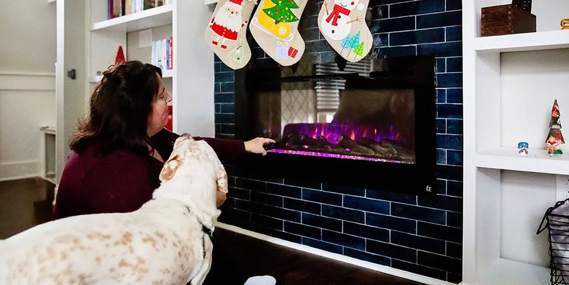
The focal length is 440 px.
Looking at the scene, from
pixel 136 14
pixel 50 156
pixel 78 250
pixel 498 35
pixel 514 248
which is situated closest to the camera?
pixel 78 250

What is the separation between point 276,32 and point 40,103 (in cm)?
339

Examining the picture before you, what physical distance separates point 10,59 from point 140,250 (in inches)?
164

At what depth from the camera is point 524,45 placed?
1.68 meters

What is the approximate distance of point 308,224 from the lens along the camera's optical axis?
2570 mm

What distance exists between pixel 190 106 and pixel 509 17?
1.91m

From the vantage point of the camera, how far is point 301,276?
220cm

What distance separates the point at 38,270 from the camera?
100 cm

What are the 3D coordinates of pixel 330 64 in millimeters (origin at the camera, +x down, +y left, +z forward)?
(-428, -254, 2420)

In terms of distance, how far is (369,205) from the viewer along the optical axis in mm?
2305

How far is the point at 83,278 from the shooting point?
106 cm

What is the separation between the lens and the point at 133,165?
4.92 feet

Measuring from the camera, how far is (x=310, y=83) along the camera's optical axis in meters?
2.54

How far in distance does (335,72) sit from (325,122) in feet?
0.92

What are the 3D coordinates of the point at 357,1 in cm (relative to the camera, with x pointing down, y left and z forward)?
(-68, -35, 214)

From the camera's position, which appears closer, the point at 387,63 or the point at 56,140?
the point at 387,63

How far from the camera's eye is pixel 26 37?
4.49m

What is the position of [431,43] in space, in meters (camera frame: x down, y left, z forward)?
(-0.46, -0.68, 2.05)

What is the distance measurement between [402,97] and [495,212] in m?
0.68

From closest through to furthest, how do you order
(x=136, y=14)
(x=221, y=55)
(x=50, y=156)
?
(x=221, y=55), (x=136, y=14), (x=50, y=156)

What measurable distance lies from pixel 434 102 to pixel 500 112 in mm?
315

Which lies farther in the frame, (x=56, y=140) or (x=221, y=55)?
(x=56, y=140)

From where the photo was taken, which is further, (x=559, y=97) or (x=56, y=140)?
(x=56, y=140)
